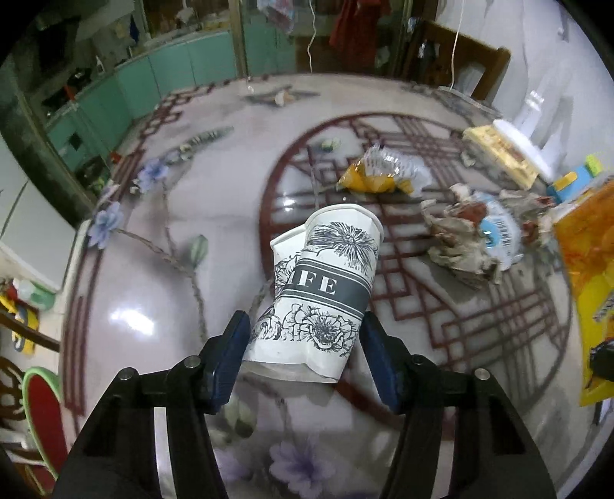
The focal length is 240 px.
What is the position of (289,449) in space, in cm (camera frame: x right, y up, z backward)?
(-0.9, -12.9, -11.4)

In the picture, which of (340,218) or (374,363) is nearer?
(374,363)

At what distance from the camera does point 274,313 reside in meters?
0.094

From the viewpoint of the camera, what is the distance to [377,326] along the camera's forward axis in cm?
9.7

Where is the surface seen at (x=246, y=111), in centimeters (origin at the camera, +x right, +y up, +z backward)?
(-8.6, 21.6, -30.8)

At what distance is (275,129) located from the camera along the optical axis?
27.5 centimetres

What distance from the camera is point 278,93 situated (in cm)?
34.1

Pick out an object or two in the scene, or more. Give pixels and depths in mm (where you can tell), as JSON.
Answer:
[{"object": "orange snack bag", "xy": [380, 173], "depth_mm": 192}, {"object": "patterned table", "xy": [192, 200], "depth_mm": 216}, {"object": "white paper cup", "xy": [326, 284], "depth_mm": 96}, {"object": "carton", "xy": [587, 269]}]

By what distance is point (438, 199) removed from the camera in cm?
21.8

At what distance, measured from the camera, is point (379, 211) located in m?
0.208

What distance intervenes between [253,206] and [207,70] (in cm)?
239.5

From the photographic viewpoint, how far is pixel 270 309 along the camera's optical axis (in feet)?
0.323

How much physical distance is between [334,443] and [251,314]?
10.9 centimetres

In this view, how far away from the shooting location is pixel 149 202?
0.714 feet

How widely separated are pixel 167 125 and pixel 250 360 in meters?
0.390

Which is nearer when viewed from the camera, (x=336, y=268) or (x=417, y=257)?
(x=336, y=268)

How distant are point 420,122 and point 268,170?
0.268 m

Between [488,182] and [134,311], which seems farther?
[488,182]
